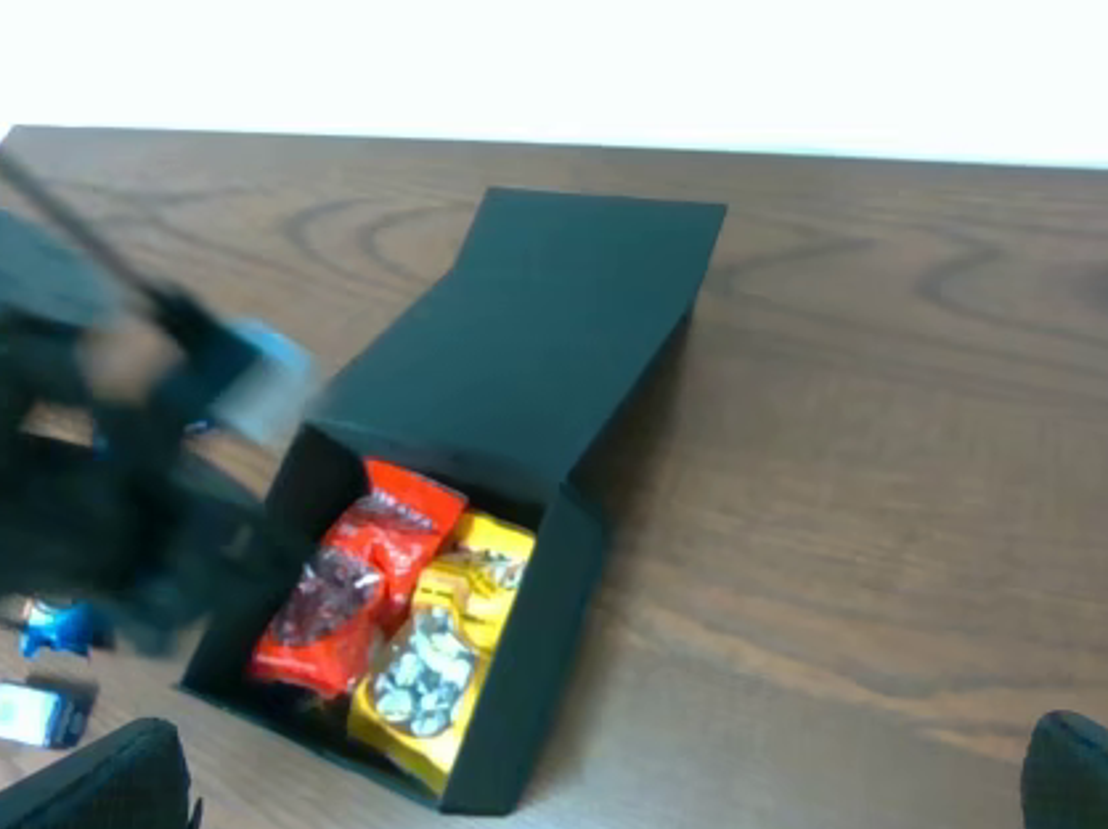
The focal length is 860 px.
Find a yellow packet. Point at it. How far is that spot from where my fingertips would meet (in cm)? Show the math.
Where the fingertips would meet: pixel (591, 782), depth ≈ 9.5 cm
Yellow packet: pixel (417, 695), depth ≈ 46.9 cm
Ahead = object depth - fingertip depth = 46.9 - 9.5 = 37.4 cm
Right of the fingertips ≈ -9.6 cm
Down from the fingertips ≈ 9.0 cm
Straight-line distance = sqrt(ahead^2 + right^2 + down^2) = sqrt(37.4^2 + (-9.6)^2 + 9.0^2) = 39.6 cm
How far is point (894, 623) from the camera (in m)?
0.459
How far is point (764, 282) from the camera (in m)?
0.568
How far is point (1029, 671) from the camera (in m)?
0.429
